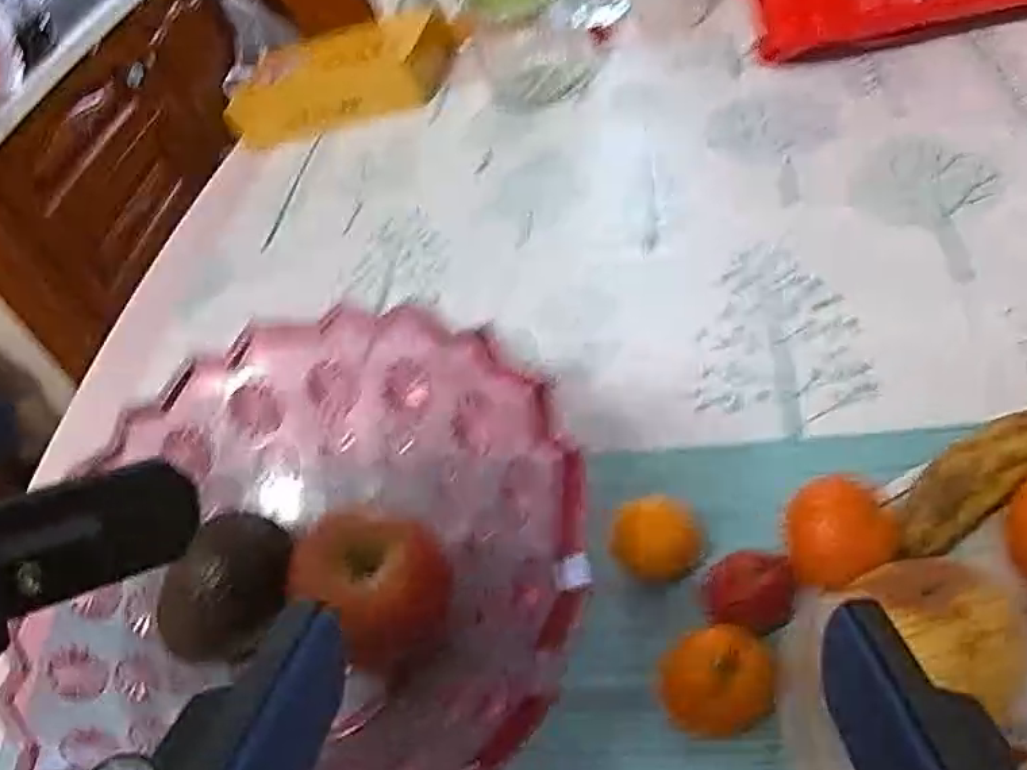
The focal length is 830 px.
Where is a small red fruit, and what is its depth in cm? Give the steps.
Location: (747, 589)
Endpoints: (704, 578), (793, 599)
Size in pixels = sqrt((793 - 704)**2 + (599 - 578)**2) = 91 px
Physical size ~ 3.4 cm
Depth = focal length * physical size / size in pixels = 830 * 3.4 / 91 = 31.0 cm
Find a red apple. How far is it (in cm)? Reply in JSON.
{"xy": [370, 568], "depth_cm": 29.8}
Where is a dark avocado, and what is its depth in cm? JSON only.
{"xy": [220, 582], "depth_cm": 31.4}
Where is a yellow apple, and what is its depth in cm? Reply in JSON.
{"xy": [960, 622], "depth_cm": 22.5}
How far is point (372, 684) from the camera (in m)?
0.32
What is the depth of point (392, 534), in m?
0.30
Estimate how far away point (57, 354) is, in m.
1.24
